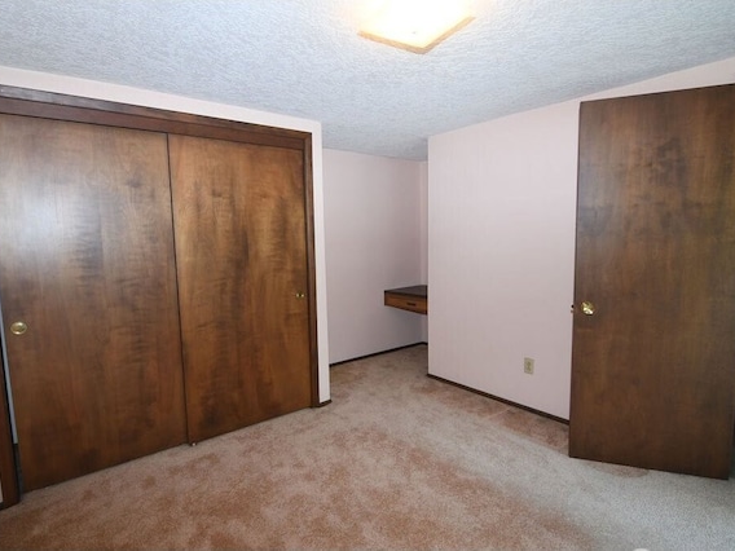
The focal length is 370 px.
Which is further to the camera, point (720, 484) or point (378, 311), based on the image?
point (378, 311)

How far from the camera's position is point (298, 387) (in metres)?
2.91

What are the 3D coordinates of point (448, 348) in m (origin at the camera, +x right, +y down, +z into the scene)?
(0.73, 0.67, 3.46)

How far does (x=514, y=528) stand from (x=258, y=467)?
4.55 ft

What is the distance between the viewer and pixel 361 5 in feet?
4.56

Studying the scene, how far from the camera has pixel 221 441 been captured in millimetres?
2459

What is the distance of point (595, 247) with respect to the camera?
2.17 m

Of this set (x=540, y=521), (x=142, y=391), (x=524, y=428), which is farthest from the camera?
(x=524, y=428)

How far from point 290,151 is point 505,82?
1.47 metres

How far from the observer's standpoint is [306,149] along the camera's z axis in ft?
9.14

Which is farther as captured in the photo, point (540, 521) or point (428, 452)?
point (428, 452)

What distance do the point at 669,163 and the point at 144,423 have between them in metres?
3.31

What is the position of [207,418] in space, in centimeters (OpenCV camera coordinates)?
(-107, 96, 247)

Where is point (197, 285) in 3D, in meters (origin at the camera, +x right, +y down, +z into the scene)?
(-1.10, 0.06, 2.37)

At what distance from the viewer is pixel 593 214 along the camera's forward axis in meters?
2.17

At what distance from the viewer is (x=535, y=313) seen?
2.84 meters

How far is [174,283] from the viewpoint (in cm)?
230

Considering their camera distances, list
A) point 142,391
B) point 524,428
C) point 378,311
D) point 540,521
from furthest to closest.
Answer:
1. point 378,311
2. point 524,428
3. point 142,391
4. point 540,521

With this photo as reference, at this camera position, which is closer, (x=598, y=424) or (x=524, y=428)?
(x=598, y=424)

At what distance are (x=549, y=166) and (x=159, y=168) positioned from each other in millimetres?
2565

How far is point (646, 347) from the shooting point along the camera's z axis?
2.13 m

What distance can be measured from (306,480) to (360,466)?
327mm

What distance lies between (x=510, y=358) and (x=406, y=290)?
1572 millimetres
